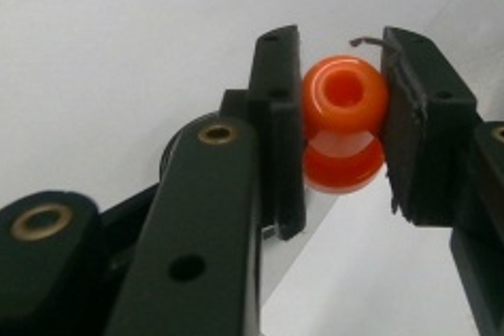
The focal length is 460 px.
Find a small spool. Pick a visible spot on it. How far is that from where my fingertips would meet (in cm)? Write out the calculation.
Where the fingertips would meet: pixel (328, 90), depth ≈ 10.8 cm
Small spool: pixel (343, 84), depth ≈ 10.2 cm
Forward = object depth - fingertip depth = 10.2 - 10.8 = -0.6 cm
Right of the fingertips ≈ 0.3 cm
Down from the fingertips ≈ -0.1 cm
Straight-line distance = √(forward² + right² + down²) = √((-0.6)² + 0.3² + (-0.1)²) = 0.7 cm
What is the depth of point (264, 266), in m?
0.197
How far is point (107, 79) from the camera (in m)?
0.253
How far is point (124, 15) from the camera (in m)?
0.288
